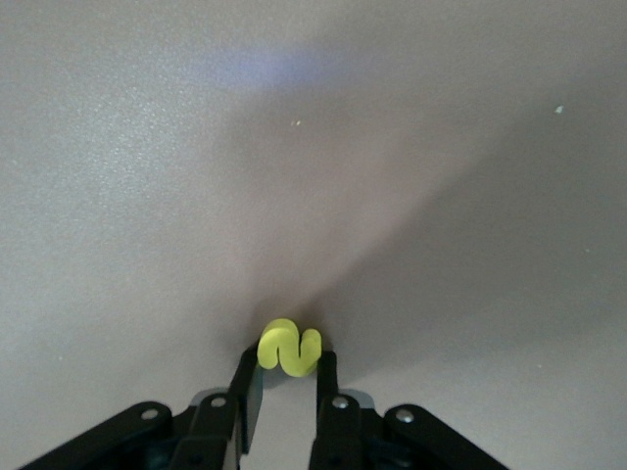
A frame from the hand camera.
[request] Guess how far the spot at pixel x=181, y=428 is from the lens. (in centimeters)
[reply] 11.2 cm from the camera.
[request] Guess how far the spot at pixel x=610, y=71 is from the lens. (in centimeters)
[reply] 12.6 cm from the camera.
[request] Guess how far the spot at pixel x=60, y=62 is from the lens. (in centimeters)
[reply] 12.4 cm from the camera.
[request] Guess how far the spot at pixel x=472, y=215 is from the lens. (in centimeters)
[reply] 14.0 cm from the camera.
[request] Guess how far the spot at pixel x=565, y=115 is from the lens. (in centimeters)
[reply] 13.0 cm from the camera.
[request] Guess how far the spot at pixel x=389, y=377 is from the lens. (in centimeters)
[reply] 16.1 cm from the camera.
